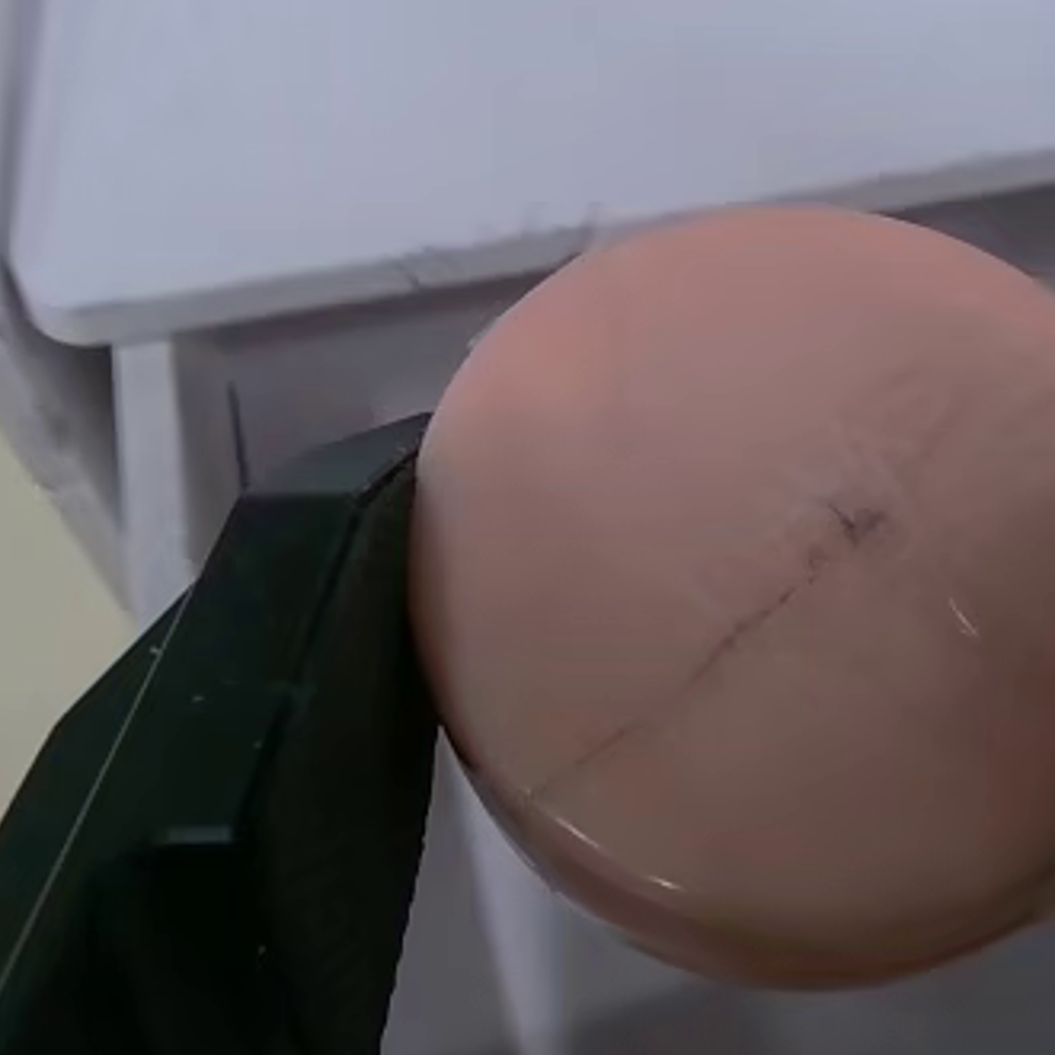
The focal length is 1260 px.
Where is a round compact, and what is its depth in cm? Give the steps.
Position in the image: (813, 570)
Edges: (697, 221), (926, 964)
Size in pixels = √((926 − 697)² + (964 − 221)²) = 777 px
Actual size ≈ 5.6 cm
Depth = focal length × actual size / size in pixels = 1260 × 5.6 / 777 = 9.1 cm
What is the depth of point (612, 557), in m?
0.09
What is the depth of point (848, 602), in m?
0.08
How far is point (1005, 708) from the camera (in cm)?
8.1
